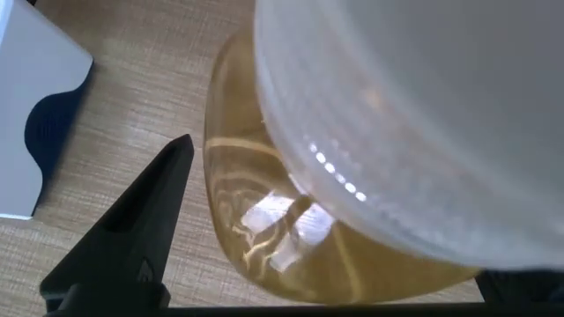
How far is point [18, 82] from me, looking through this camera? -> 137 millimetres
what is distance of point [105, 191] to the camera -> 184 millimetres
Please compute the straight-line distance between point [105, 191] and point [66, 215]. -> 26 millimetres
Please report the distance between the lens and point [176, 25]. -> 216 millimetres
At what distance from the camera does point [66, 215] appear? -> 179 millimetres
what depth is point [197, 95] at -> 205 millimetres
Identify whichever of point [66, 19] and point [17, 299] lies farther from the camera. -> point [66, 19]
Point [18, 82] is how far from point [17, 299]? -> 126 millimetres
